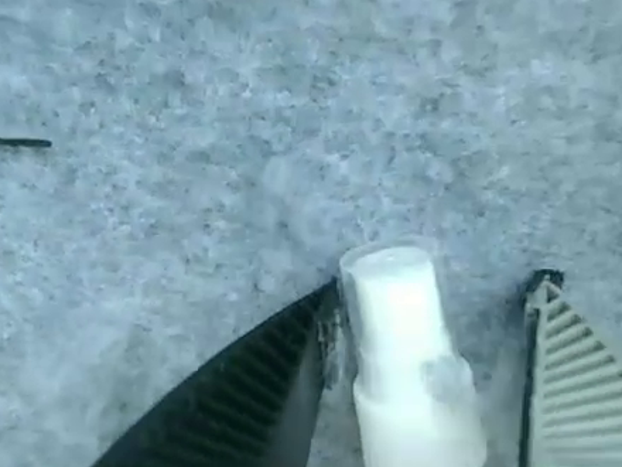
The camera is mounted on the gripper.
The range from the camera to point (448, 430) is 11.1 cm.
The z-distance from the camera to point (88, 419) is 13.7 cm.
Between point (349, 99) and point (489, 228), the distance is 3.5 cm.
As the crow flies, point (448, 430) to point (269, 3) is 7.9 cm.
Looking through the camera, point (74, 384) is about 13.4 cm away.
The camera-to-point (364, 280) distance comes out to 10.8 cm.
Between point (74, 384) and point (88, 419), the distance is 0.9 cm.
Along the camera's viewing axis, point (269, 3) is 10.5 cm out.
